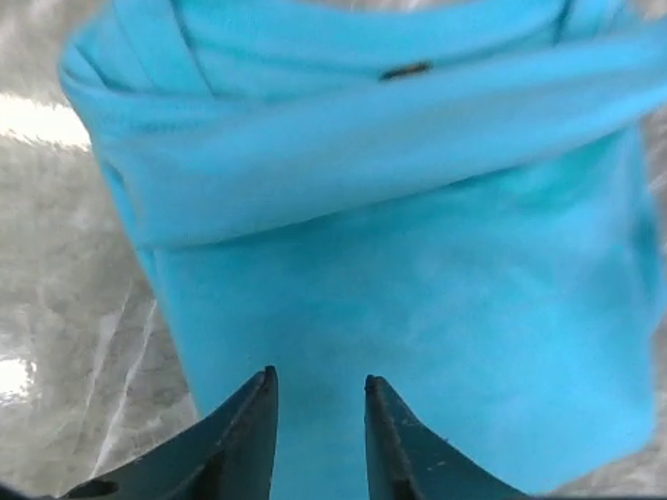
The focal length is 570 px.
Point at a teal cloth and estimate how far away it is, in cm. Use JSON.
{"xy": [440, 231], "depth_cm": 21.0}
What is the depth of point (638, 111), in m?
0.192
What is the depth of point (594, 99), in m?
0.187
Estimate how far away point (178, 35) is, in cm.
17.8
